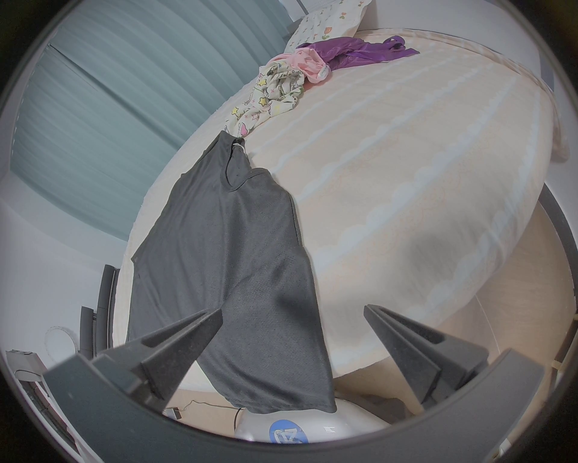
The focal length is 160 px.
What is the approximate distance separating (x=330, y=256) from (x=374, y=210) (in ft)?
0.179

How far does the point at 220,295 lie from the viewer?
0.164 meters

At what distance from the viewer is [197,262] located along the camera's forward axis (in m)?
0.217

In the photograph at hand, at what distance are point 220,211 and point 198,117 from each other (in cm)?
155.9

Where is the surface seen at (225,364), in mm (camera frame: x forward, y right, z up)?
(126, -66, -139)

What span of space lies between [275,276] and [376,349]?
100 mm

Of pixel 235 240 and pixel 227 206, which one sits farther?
pixel 227 206

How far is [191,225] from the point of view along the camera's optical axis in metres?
0.273

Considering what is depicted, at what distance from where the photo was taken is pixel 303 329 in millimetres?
108

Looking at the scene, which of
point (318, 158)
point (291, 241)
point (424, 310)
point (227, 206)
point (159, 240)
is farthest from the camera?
point (159, 240)

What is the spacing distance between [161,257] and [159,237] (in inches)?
3.79

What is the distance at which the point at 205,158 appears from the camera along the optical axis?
37.3 centimetres

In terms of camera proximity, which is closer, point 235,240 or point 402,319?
point 402,319

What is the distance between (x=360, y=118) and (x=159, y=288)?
478 mm

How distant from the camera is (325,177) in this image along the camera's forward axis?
0.163 meters

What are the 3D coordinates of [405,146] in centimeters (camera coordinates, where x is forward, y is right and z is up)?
(12.6, 12.2, 8.9)

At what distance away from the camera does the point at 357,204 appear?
13.2 centimetres

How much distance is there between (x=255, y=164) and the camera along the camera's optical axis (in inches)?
9.68

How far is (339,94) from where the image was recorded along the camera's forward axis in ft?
0.727

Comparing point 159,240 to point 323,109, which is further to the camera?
point 159,240

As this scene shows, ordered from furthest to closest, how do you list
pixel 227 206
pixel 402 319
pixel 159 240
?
pixel 159 240 > pixel 227 206 > pixel 402 319

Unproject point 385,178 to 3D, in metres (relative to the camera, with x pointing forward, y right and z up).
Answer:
(0.127, 0.090, 0.049)

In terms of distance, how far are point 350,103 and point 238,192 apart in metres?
0.229
